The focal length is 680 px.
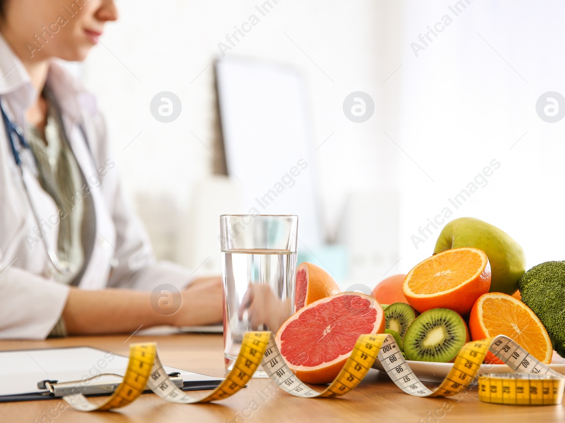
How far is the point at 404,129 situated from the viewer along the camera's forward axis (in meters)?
4.88

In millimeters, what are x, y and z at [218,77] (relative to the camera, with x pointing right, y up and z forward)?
(-379, 795, 3993)

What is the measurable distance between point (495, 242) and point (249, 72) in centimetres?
347

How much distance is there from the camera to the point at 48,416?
2.02 ft

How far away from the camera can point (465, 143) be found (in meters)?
4.23

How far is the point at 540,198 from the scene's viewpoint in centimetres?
366

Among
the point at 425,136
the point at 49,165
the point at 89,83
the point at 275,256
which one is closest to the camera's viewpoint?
the point at 275,256

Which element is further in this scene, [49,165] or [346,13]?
[346,13]

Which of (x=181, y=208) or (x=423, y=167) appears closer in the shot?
(x=181, y=208)

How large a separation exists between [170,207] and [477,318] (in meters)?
3.14

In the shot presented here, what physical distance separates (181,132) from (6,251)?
2349 mm

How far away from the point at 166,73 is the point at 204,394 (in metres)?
3.28

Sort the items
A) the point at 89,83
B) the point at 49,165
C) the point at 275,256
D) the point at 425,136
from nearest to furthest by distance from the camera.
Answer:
the point at 275,256, the point at 49,165, the point at 89,83, the point at 425,136

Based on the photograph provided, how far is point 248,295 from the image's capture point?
80cm

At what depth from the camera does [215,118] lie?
401cm

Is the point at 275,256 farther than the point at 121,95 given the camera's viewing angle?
No

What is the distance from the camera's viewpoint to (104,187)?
1984 millimetres

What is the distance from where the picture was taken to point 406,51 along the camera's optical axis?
4941mm

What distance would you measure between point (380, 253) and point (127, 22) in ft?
7.21

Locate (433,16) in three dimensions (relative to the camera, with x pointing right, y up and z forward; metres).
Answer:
(1.04, 1.35, 4.69)

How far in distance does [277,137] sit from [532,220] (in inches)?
62.3

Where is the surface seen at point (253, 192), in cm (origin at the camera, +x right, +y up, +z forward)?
(-17, 11, 407)

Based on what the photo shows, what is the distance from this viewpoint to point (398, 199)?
4493 millimetres
